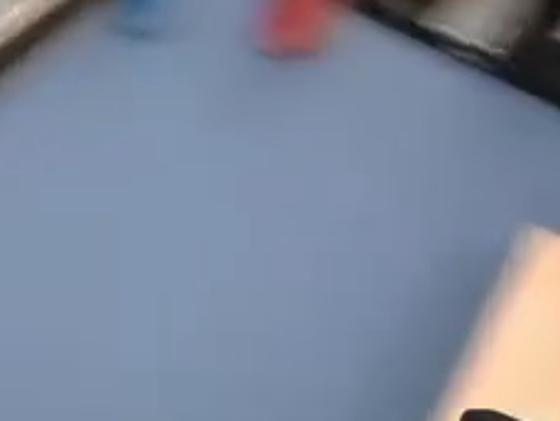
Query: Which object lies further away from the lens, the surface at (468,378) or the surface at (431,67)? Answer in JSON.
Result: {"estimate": "surface at (431,67)"}
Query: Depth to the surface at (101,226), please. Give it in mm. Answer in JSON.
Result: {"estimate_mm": 577}
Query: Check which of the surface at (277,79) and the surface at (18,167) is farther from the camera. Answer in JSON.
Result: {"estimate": "surface at (277,79)"}
